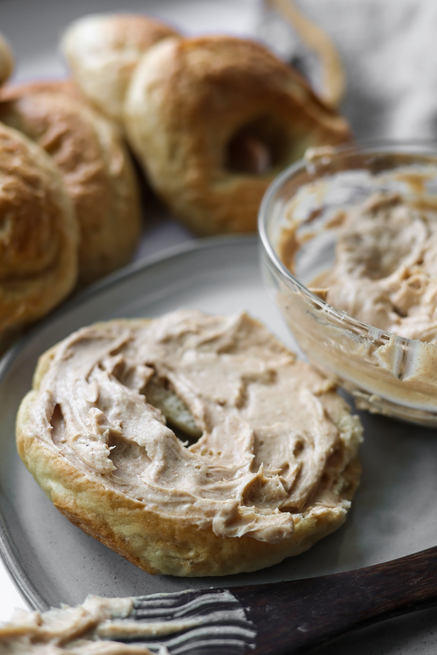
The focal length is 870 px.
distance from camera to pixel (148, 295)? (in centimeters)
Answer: 33.2
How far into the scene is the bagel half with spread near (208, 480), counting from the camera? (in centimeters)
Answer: 24.3
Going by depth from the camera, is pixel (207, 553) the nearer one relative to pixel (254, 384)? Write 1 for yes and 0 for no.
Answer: 1
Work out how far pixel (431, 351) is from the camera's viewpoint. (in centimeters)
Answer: 24.4
